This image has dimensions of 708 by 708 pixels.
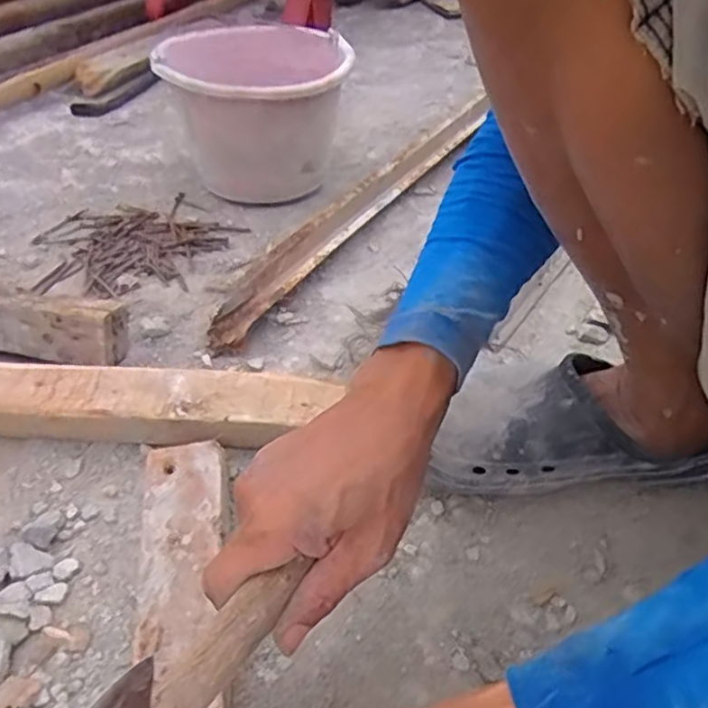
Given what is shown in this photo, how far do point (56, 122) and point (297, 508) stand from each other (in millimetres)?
947

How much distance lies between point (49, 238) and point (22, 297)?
213 millimetres

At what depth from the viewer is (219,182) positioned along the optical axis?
0.80 metres

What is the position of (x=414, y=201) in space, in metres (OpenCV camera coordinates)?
(0.076, -0.190, 0.832)

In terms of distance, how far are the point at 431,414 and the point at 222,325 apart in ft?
1.13

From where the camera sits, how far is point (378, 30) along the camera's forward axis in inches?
56.61

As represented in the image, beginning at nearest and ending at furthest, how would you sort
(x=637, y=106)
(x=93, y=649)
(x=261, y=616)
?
1. (x=637, y=106)
2. (x=261, y=616)
3. (x=93, y=649)

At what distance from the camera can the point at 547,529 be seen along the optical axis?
1.546 feet

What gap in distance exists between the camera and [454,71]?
1.24m

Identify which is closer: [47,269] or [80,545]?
[80,545]

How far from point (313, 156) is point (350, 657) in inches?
22.50

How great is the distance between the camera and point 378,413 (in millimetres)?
332

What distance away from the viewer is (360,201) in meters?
0.78

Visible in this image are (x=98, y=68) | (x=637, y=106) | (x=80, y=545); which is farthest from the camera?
(x=98, y=68)

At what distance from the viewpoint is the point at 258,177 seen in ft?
2.58

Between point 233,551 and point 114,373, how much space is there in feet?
0.93

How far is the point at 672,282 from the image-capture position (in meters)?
0.29

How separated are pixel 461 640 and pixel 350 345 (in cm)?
27.6

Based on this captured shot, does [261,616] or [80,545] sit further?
[80,545]

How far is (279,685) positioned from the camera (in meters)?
0.39

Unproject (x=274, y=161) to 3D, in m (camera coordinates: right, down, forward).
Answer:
(-0.093, -0.225, 0.784)

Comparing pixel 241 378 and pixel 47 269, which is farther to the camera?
pixel 47 269

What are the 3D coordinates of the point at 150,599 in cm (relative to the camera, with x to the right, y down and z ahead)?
(-12.0, 14.5, 39.9)
